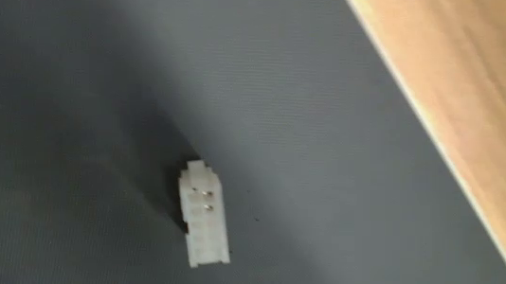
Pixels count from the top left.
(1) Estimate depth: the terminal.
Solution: 7 inches
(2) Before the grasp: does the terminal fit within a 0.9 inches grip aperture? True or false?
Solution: True
